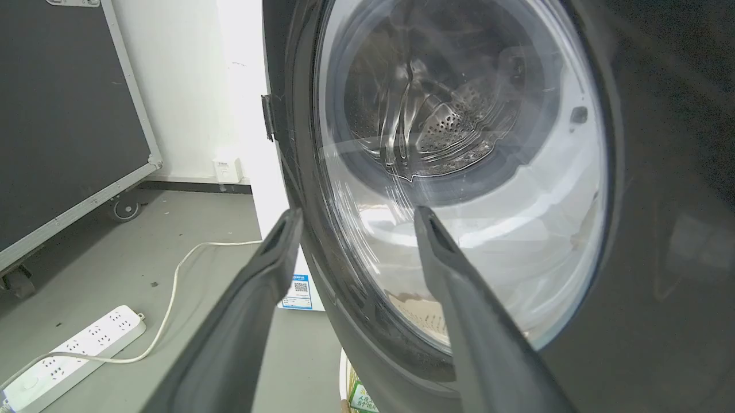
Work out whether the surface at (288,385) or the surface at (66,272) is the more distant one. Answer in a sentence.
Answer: Of the surface at (288,385) and the surface at (66,272), the more remote from the camera is the surface at (66,272).
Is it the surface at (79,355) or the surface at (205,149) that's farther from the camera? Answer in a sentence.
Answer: Between the surface at (79,355) and the surface at (205,149), the object deeper in the scene is the surface at (205,149).
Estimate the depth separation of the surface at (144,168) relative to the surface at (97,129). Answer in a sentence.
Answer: Measured from the camera, the surface at (144,168) sits behind the surface at (97,129) by 7.0 in.
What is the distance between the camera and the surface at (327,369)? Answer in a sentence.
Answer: The distance from the camera to the surface at (327,369) is 21.9 in.
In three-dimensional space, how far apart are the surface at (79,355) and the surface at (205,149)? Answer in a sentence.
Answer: The surface at (79,355) and the surface at (205,149) are 28.9 in apart.
